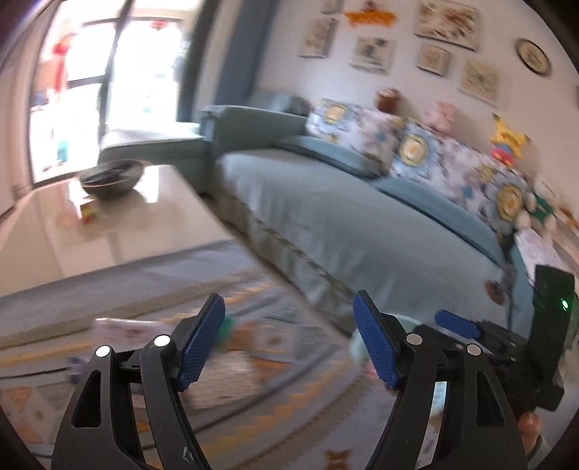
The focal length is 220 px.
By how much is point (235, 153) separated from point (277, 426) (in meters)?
1.162

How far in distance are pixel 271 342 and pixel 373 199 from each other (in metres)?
0.693

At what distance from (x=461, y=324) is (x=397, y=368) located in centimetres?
18.7

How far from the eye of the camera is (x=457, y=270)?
1.678ft

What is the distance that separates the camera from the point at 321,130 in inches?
49.63

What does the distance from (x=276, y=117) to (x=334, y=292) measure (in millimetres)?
1122

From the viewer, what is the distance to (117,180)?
0.511m

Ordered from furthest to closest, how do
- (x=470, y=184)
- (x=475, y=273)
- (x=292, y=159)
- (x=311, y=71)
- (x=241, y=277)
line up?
(x=311, y=71)
(x=292, y=159)
(x=470, y=184)
(x=475, y=273)
(x=241, y=277)

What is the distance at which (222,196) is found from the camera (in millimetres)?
1191

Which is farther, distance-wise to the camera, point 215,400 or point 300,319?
point 300,319

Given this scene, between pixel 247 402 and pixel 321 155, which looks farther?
pixel 321 155

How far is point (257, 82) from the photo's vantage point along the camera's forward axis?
2.048 m

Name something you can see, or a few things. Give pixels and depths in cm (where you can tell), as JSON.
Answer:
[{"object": "blue-grey sofa", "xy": [362, 224], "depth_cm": 64.7}, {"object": "basket", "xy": [356, 344]}, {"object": "dark bowl", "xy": [110, 179]}, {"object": "glossy low table", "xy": [91, 224]}]

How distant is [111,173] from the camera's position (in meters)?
0.532

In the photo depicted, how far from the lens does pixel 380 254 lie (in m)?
0.593

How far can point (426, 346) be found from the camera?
2.65 inches

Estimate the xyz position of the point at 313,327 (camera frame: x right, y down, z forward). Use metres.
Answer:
(0.037, 0.136, 0.327)

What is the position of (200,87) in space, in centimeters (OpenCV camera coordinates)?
(-94.9, -161.7, 182.7)
